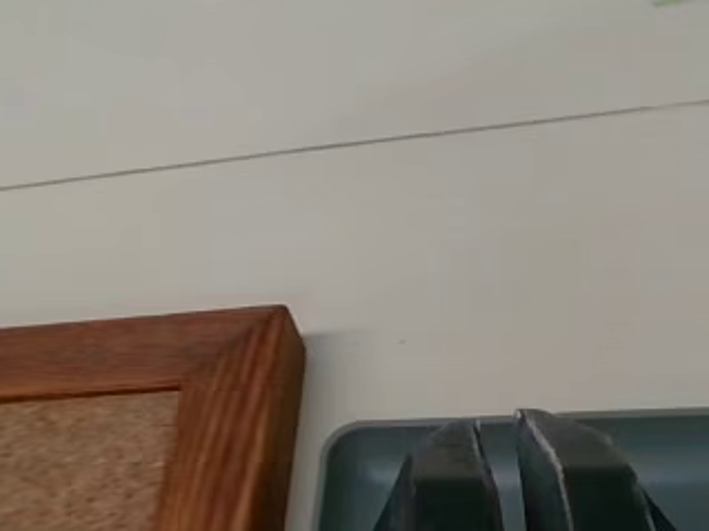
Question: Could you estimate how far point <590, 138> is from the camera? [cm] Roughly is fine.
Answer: 22 centimeters.

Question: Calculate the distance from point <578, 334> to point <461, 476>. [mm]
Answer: 102 millimeters.

